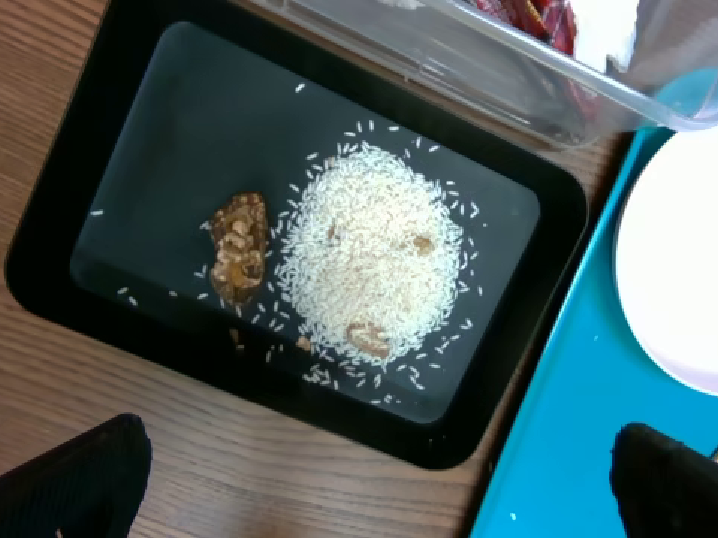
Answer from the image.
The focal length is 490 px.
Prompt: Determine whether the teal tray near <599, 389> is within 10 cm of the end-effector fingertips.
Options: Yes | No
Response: No

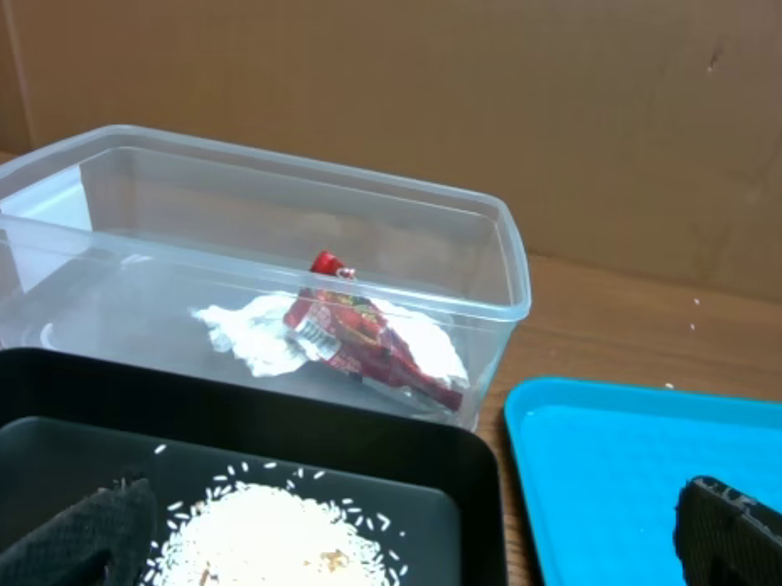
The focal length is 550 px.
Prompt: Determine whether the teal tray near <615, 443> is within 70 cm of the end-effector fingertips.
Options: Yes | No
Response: Yes

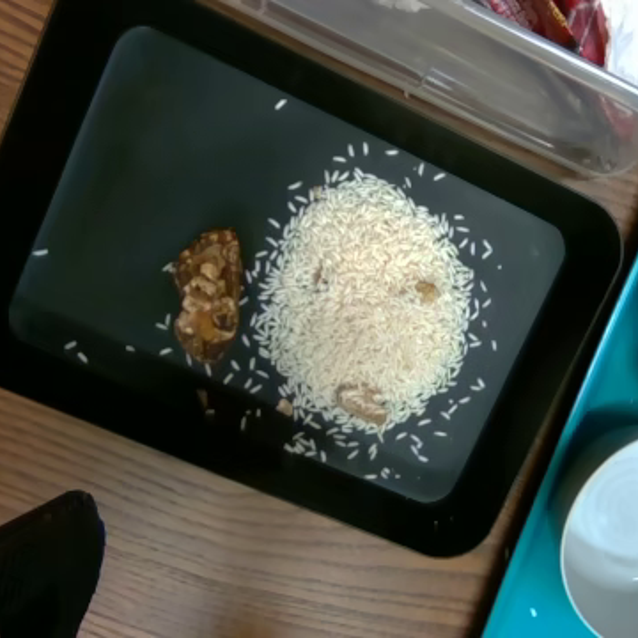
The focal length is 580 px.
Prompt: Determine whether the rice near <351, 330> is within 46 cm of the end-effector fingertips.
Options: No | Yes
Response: Yes

